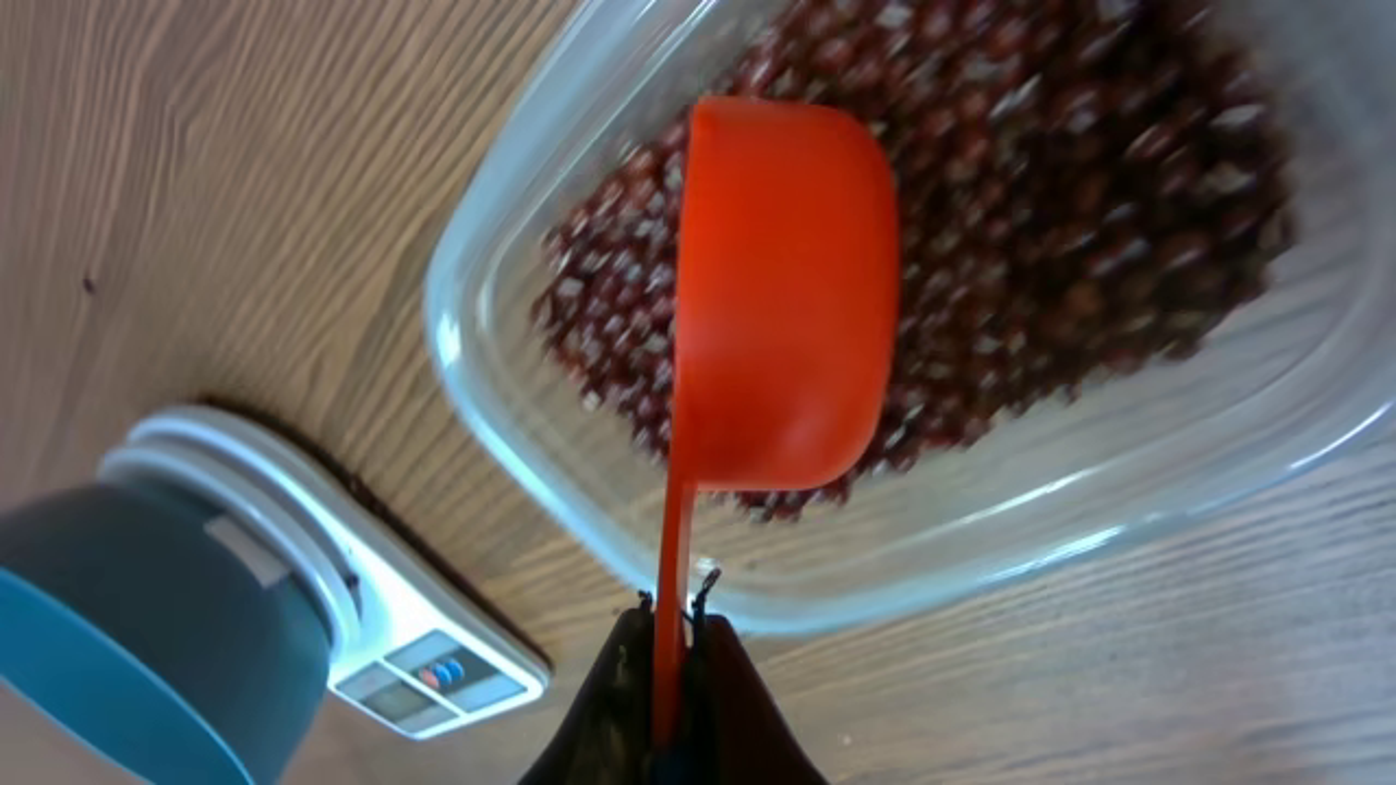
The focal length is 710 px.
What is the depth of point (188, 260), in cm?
28.2
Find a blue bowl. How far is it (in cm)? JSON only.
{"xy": [162, 653], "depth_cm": 24.3}
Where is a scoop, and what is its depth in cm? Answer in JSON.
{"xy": [788, 227], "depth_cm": 9.0}
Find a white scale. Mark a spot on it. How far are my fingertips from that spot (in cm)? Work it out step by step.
Where the fingertips would meet: at (690, 649), depth: about 9.5 cm
White scale: at (432, 668), depth: about 35.2 cm
Forward = object depth - fingertip depth = 35.2 - 9.5 = 25.7 cm
Right of the fingertips: about -12.9 cm
Down from the fingertips: about 10.5 cm
Total distance = sqrt(forward^2 + right^2 + down^2) = sqrt(25.7^2 + (-12.9)^2 + 10.5^2) = 30.6 cm
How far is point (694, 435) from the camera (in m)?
0.094
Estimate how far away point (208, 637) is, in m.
0.258
